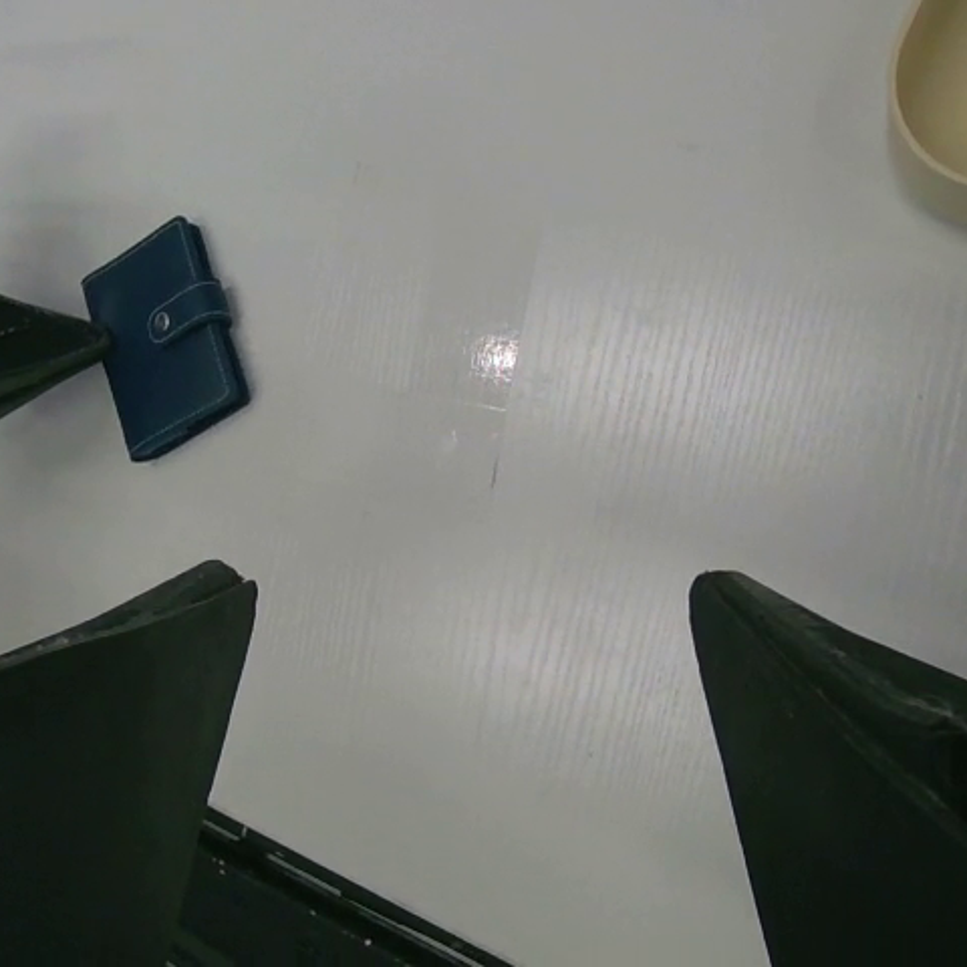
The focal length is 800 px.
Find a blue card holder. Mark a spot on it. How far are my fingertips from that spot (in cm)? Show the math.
Where the fingertips would meet: pixel (471, 585), depth ≈ 14.9 cm
Blue card holder: pixel (158, 297), depth ≈ 37.8 cm
Forward = object depth − fingertip depth = 37.8 − 14.9 = 22.9 cm
Right of the fingertips ≈ -15.4 cm
Down from the fingertips ≈ -10.9 cm
Distance = √(forward² + right² + down²) = √(22.9² + (-15.4)² + (-10.9)²) = 29.7 cm
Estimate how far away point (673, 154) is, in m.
0.29
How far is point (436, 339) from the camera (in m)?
0.33
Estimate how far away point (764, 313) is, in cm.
28.2
